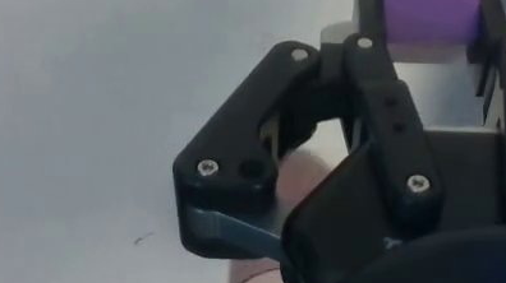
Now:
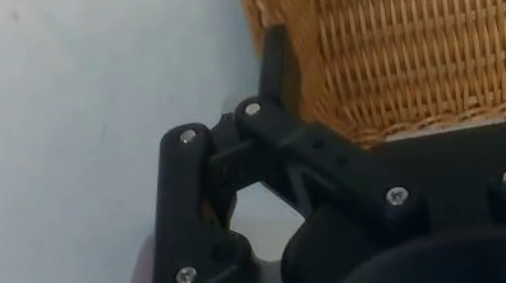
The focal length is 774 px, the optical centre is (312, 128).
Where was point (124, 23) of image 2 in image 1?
out of view
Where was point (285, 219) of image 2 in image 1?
hidden
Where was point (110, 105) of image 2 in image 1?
[286, 14]
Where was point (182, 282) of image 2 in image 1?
moved
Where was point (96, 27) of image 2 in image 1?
out of view
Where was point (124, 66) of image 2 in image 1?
out of view
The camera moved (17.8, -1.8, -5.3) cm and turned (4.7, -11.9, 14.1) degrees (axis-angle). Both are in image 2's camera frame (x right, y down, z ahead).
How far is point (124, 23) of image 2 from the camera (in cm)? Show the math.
Match in image 1: out of view, so can't triangulate
Depth ≈ 42.5 cm
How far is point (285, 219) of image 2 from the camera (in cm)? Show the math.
Match in image 1: hidden, so can't triangulate
Depth ≈ 51.0 cm
